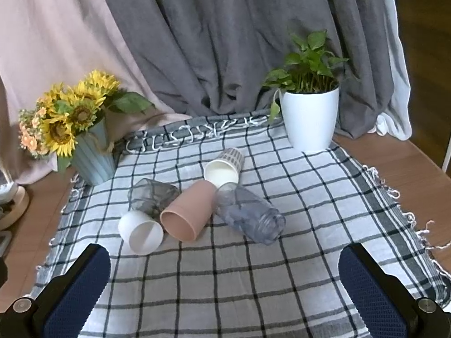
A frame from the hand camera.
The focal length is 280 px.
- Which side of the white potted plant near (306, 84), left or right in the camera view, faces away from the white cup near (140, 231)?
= right
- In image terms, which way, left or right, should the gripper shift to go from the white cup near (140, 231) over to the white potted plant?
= right
